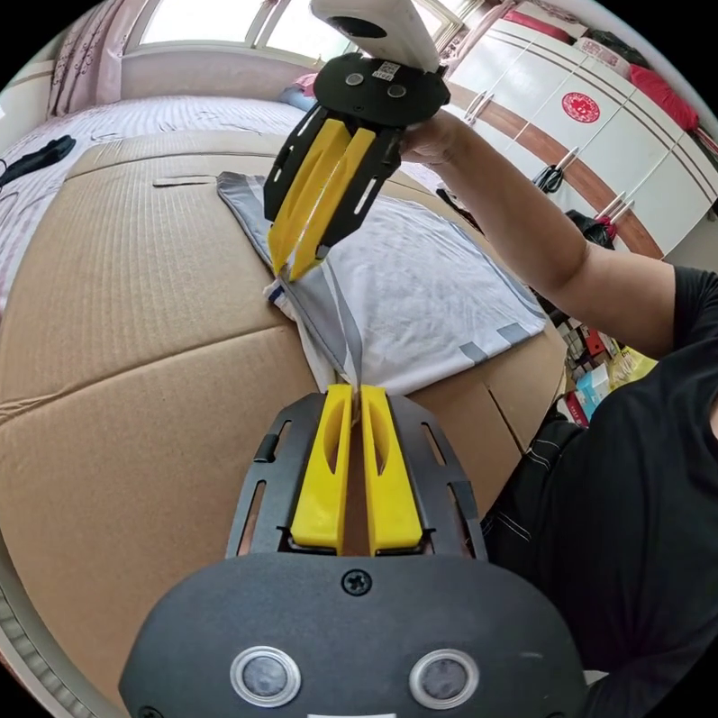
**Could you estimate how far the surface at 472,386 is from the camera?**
About 0.34 m

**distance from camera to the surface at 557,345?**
About 0.69 m

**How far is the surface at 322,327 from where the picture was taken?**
About 0.25 m

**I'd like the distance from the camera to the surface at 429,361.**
About 0.31 m

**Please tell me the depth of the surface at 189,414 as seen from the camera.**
About 0.16 m

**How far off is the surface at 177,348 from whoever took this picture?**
About 0.19 m

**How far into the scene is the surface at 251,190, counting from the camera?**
About 0.37 m

